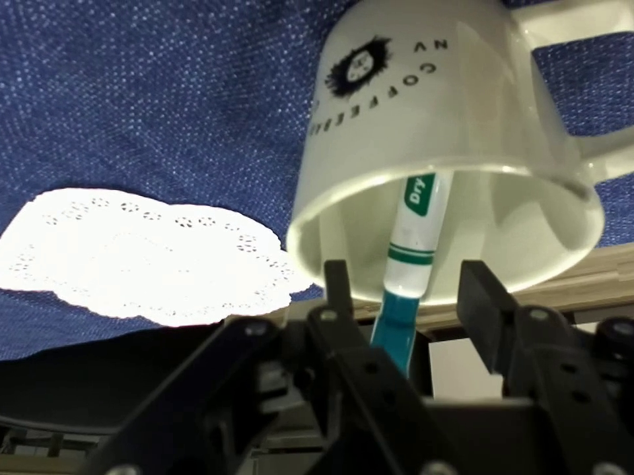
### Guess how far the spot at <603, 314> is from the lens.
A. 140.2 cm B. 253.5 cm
B

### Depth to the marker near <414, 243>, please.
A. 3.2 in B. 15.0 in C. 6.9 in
C

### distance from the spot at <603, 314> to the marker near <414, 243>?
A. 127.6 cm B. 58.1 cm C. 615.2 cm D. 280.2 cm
D

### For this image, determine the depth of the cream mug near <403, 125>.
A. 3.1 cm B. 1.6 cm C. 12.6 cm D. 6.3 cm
C

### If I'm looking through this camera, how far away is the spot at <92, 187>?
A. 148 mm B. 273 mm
B

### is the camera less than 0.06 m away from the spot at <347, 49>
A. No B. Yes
A

